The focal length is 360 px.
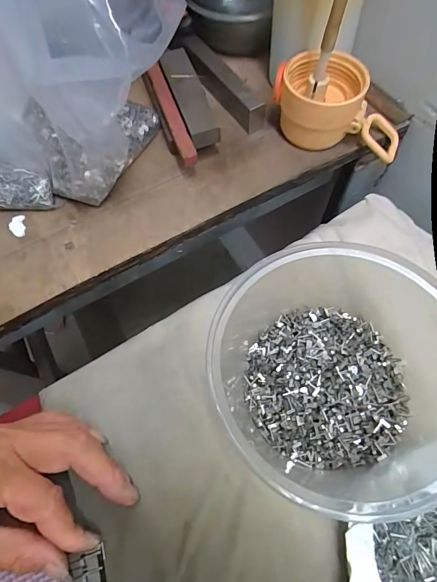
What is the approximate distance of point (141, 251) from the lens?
0.274 meters

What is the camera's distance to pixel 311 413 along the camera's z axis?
229 millimetres

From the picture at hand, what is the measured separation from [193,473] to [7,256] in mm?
209

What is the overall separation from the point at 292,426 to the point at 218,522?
71 mm

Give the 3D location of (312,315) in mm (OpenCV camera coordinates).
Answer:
(66, 18, 255)

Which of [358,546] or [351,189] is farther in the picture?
[351,189]

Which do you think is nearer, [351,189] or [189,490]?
[189,490]

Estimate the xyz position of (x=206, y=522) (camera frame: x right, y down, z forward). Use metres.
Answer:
(-0.007, 0.137, 0.214)

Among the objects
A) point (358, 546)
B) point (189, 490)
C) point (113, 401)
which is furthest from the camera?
point (113, 401)

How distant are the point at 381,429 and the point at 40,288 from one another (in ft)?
0.810

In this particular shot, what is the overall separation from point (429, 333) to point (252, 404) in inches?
5.03

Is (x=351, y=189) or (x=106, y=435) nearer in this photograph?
(x=106, y=435)

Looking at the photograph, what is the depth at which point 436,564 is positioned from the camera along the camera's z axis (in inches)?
7.80

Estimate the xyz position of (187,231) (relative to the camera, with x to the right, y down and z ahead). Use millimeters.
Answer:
(-24, -46, 280)

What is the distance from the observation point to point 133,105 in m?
0.317

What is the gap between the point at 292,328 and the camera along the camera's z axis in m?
0.251

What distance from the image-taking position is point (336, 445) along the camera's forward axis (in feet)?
0.739

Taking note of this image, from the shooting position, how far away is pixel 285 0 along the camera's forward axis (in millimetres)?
285

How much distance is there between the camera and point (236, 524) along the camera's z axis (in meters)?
0.212

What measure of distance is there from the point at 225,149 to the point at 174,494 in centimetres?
26.6

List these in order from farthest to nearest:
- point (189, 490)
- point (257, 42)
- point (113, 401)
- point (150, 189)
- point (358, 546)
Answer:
1. point (257, 42)
2. point (150, 189)
3. point (113, 401)
4. point (189, 490)
5. point (358, 546)

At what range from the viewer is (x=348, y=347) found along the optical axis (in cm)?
23.8

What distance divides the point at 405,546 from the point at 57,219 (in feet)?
1.053
